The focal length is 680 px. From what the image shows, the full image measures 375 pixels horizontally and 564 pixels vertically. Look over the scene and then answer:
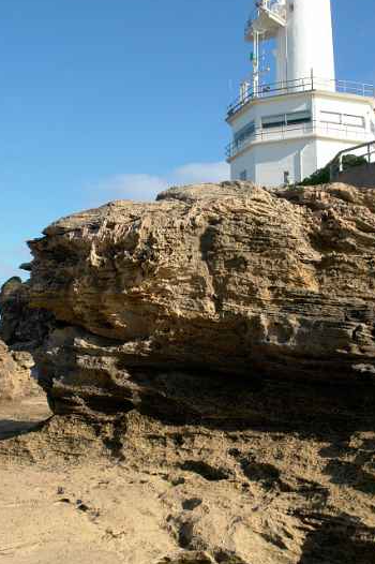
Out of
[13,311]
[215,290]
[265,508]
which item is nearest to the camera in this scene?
[265,508]

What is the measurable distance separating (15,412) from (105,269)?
8.42 metres

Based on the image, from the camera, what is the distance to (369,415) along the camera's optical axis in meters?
9.25

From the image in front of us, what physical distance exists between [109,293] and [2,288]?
22200 millimetres

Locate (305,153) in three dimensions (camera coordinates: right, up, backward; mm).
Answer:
(7045, 7621, -40188)

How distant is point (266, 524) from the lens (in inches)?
319

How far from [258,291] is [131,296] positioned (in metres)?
1.90

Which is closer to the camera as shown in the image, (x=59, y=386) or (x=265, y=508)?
(x=265, y=508)

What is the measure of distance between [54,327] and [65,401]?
1732 millimetres

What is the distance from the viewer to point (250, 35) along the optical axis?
4502 cm

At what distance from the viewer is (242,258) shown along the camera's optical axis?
975cm

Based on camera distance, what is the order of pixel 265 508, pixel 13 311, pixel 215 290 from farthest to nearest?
pixel 13 311 → pixel 215 290 → pixel 265 508

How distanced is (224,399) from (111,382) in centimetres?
175

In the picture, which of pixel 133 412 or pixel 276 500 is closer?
pixel 276 500

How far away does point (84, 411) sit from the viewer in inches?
418

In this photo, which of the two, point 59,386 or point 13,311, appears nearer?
point 59,386

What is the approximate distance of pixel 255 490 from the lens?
876 cm

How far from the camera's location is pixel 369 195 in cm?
1034

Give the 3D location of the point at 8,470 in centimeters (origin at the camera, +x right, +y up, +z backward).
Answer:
(-257, -269, -988)

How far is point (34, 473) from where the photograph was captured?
31.8ft

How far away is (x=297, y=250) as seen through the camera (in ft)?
32.2

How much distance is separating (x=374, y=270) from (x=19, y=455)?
592 cm

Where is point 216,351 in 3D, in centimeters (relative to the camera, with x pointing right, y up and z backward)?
(44, -102, -1013)
